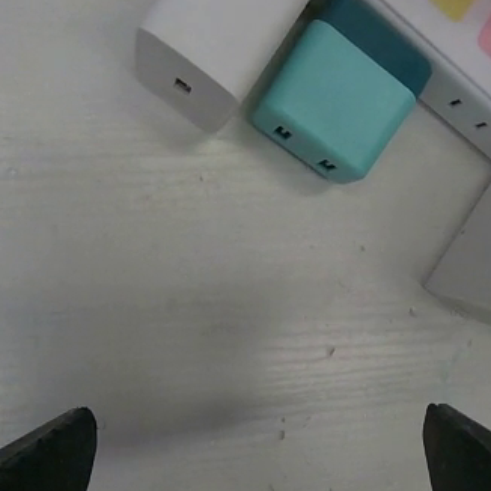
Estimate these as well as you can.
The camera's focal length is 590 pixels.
For a 100 millimetres opening, is the teal plug narrow enough? yes
